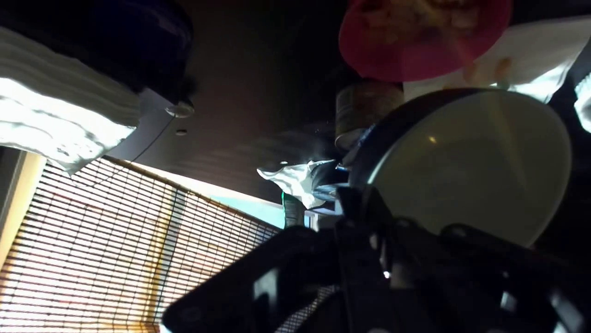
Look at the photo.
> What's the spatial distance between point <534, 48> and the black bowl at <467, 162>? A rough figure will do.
228 millimeters.
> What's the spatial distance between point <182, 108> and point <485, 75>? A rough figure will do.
363 millimeters.
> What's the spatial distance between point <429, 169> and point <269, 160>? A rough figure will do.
490 millimeters.
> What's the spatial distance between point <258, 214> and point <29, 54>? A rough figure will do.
1400 millimeters.
